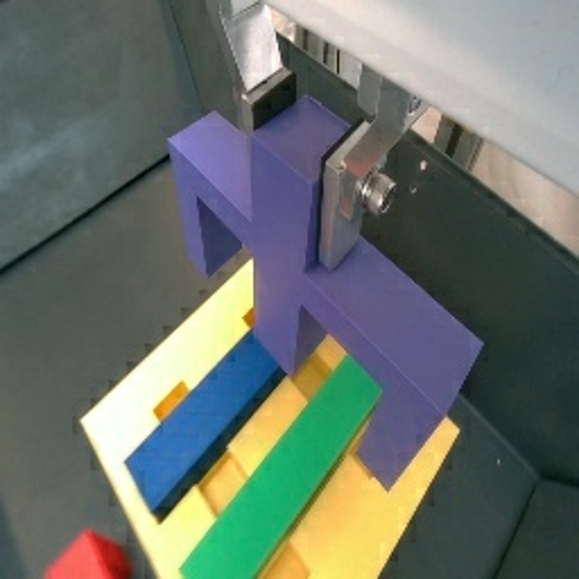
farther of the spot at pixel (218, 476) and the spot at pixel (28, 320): the spot at pixel (28, 320)
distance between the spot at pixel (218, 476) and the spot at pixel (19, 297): 29.8 centimetres
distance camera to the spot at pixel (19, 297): 41.0 centimetres
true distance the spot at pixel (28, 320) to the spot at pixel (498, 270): 48.8 centimetres
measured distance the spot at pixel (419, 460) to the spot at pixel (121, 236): 39.6 centimetres
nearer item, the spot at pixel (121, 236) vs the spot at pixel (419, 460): the spot at pixel (419, 460)
